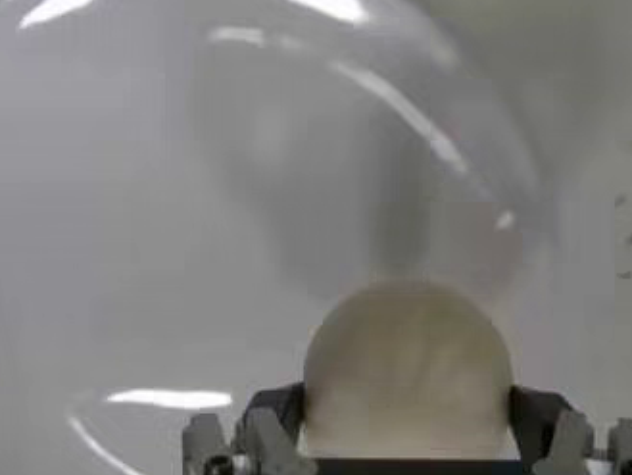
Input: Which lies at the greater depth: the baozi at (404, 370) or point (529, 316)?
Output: point (529, 316)
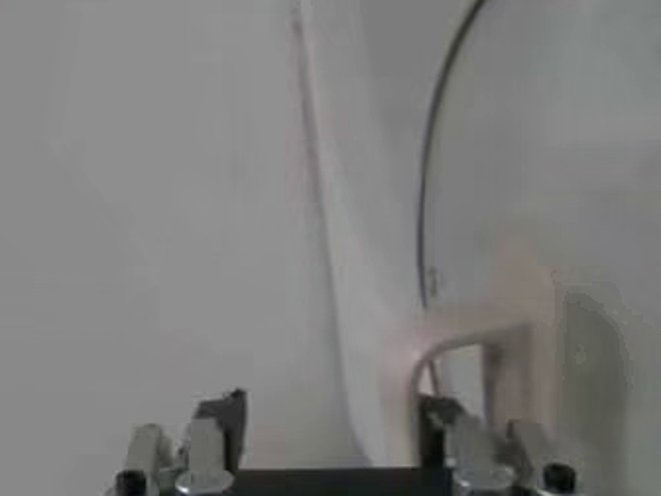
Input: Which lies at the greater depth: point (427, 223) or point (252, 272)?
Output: point (252, 272)
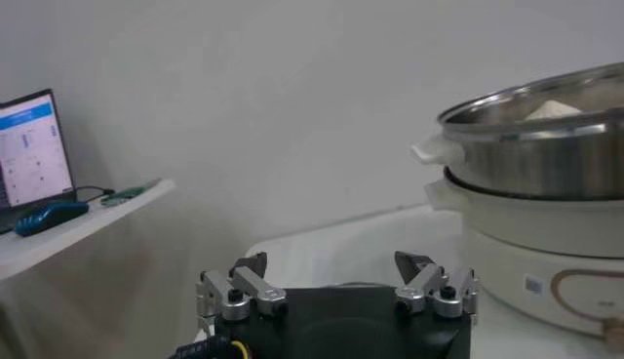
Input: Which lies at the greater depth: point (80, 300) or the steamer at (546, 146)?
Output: point (80, 300)
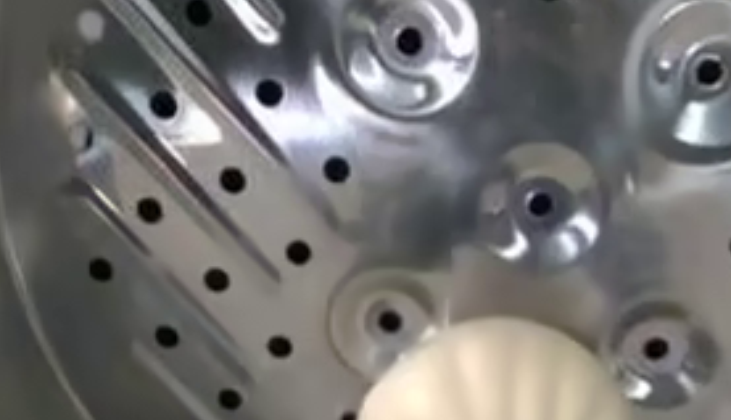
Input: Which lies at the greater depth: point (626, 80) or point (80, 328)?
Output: point (80, 328)
